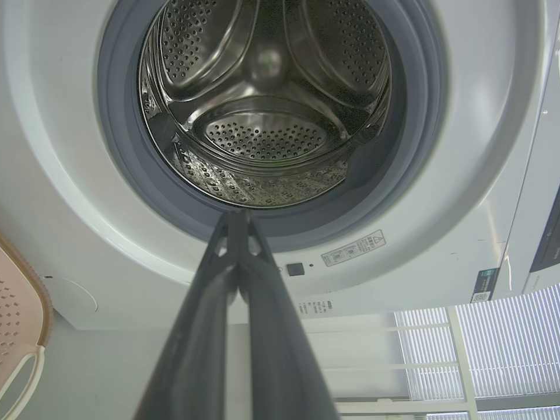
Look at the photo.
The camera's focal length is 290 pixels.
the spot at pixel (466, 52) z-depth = 25.3 centimetres
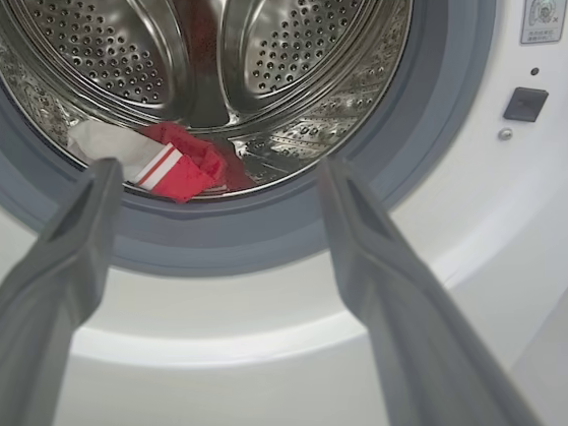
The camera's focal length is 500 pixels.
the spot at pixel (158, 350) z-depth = 41.6 centimetres
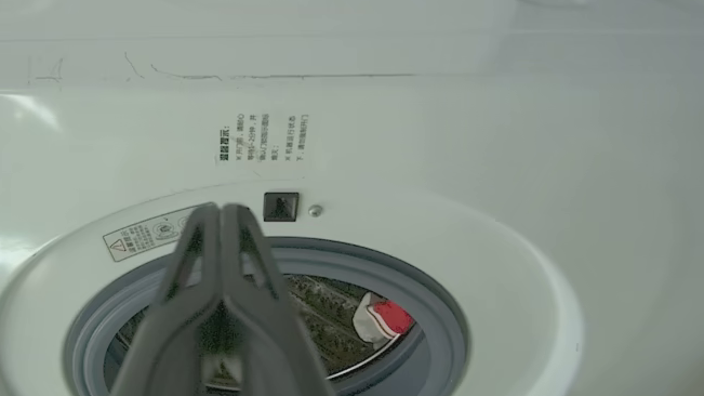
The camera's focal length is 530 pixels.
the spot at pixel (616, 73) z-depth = 31.3 centimetres
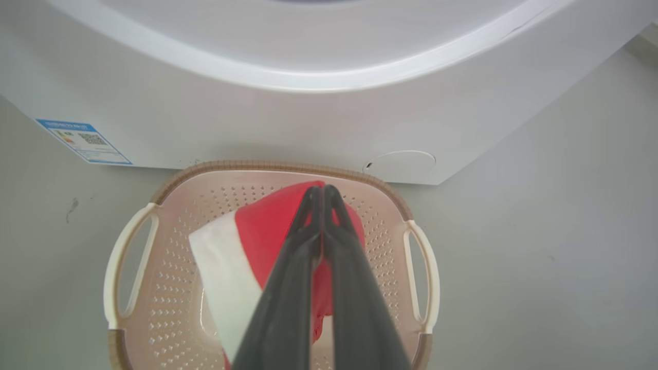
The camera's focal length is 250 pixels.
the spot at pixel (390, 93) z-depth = 26.4 centimetres
